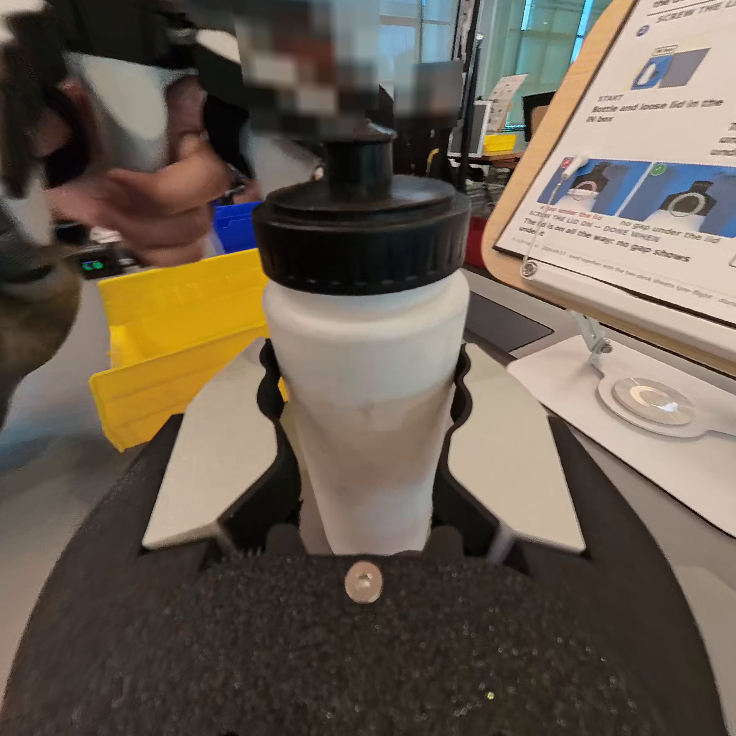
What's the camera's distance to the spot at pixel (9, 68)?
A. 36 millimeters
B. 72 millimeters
B.
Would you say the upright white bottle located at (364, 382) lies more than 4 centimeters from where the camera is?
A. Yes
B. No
A.
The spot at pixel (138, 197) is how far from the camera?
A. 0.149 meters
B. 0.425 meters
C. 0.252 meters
A.
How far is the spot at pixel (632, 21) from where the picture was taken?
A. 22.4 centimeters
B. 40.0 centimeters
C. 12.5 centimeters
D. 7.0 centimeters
A.
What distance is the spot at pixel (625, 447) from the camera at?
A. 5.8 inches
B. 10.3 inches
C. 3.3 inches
B.
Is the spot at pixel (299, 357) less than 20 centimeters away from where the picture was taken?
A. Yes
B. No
A.
